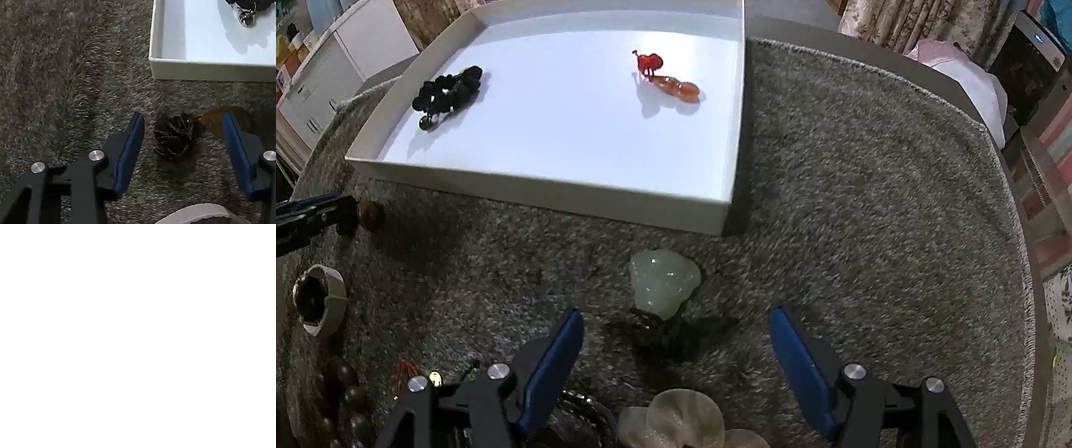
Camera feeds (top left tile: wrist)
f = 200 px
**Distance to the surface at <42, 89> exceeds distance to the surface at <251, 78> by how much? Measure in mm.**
approximately 36 millimeters

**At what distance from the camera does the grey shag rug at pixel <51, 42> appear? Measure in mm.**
approximately 176 millimeters

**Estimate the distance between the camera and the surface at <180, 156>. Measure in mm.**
approximately 139 millimeters

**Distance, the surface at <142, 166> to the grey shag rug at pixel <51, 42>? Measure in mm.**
approximately 138 millimeters

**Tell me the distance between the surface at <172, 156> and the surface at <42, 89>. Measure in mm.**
approximately 121 millimeters

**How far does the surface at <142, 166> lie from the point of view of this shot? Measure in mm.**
approximately 142 millimeters

